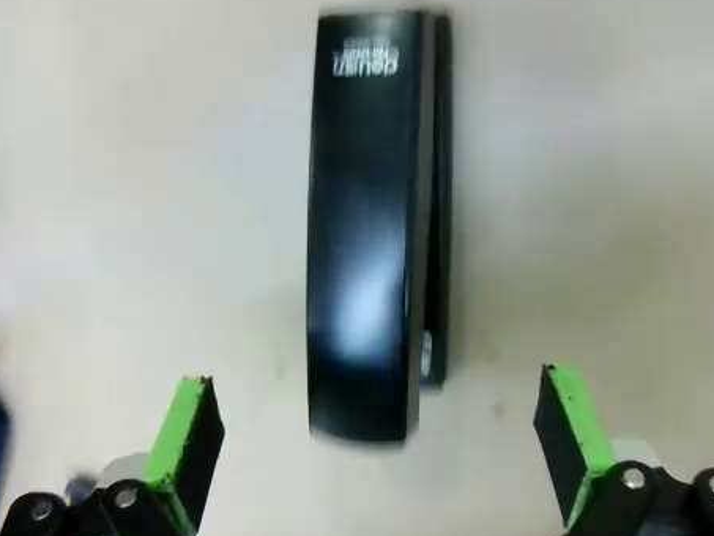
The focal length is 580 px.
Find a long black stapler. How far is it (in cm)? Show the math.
Position in the image: (374, 221)
Endpoints: (374, 443), (384, 10)
Size in the image = √((384 - 374)² + (443 - 10)²) = 433 px
True size ≈ 11.1 cm
Depth = focal length · true size / size in the image = 580 · 11.1 / 433 = 14.9 cm
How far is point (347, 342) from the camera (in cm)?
14.4
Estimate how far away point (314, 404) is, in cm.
15.1
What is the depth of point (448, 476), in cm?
20.1
